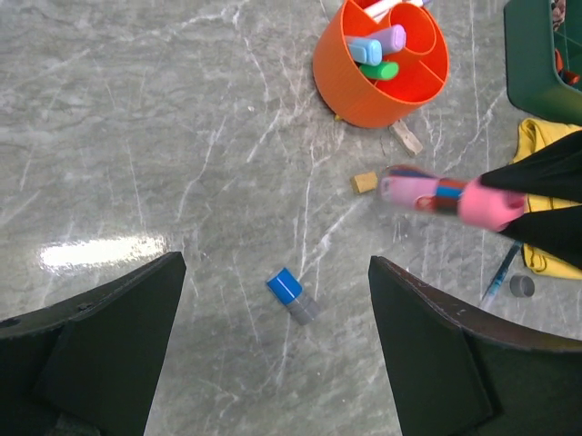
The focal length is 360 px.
Question: how far the blue cap seen at x=284, y=285 from gripper fingers
Answer: ~8.9 in

Question: How far forward is the yellow eraser seen at x=362, y=182, measured from the fingertips along where the gripper points?
Answer: ~9.5 in

Question: How far away from the fingertips is the orange organiser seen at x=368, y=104?
Answer: ~12.1 in

